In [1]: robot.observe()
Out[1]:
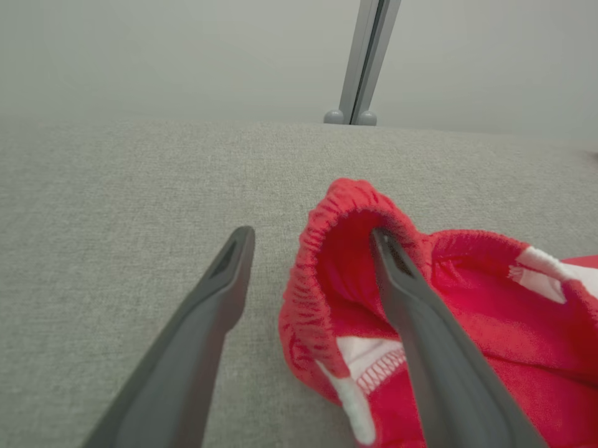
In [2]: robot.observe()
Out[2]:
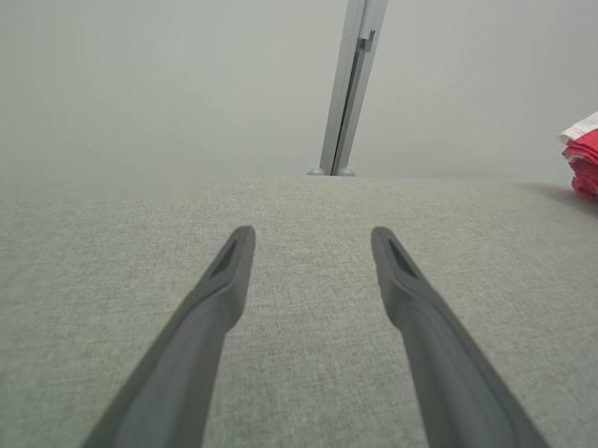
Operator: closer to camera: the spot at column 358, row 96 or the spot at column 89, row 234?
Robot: The spot at column 89, row 234
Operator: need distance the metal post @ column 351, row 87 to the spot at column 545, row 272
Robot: Approx. 47.9 centimeters
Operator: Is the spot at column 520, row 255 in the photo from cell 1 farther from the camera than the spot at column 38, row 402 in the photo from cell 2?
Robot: Yes
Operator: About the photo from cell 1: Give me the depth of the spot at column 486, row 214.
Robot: Approx. 22.0 centimeters
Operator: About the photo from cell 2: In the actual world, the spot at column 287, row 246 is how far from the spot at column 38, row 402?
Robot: Approx. 13.5 centimeters
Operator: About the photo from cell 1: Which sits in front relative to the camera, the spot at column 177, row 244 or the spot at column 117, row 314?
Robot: The spot at column 117, row 314
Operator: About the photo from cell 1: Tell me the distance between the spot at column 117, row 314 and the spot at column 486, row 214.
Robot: Approx. 24.3 centimeters
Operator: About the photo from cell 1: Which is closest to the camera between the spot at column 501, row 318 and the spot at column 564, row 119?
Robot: The spot at column 501, row 318
